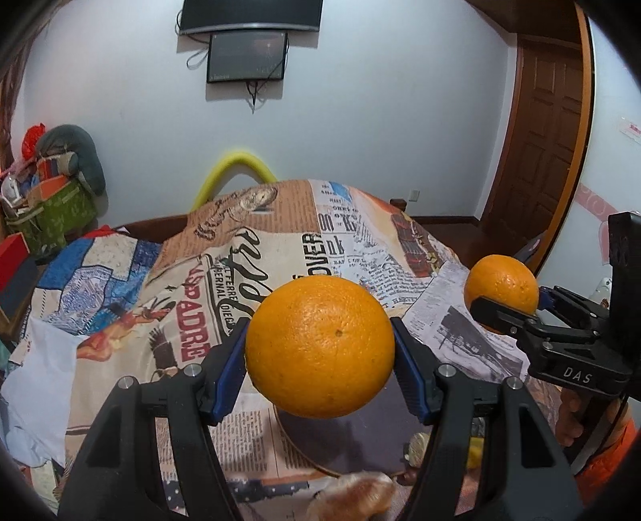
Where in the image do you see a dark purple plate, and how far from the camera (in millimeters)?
(361, 444), 184 millimeters

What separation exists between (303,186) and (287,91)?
34.35 inches

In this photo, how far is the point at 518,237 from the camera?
1.617 m

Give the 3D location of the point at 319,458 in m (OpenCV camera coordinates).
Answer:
(-0.002, 0.175, 0.163)

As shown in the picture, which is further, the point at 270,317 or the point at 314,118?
the point at 314,118

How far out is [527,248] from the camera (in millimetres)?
1312

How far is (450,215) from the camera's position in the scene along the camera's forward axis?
6.630ft

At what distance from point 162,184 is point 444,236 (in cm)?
204.5

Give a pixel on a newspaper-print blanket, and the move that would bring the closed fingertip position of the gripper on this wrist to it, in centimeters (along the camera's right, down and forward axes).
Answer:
(279, 249), offset (-7.7, -5.2, 32.7)

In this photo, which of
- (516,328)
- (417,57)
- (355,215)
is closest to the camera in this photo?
(516,328)

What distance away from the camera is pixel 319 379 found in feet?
0.245

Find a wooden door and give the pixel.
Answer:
(545, 159)

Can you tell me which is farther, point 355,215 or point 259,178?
point 259,178

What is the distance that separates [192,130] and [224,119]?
0.612ft

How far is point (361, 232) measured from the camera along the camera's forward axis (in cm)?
54.2

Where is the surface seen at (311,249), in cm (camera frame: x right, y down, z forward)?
(-1.8, -1.7, 47.1)

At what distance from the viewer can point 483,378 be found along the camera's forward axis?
0.790 feet

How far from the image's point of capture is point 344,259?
0.463 m

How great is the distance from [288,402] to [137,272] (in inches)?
31.19

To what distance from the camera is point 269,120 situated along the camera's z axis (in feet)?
3.854
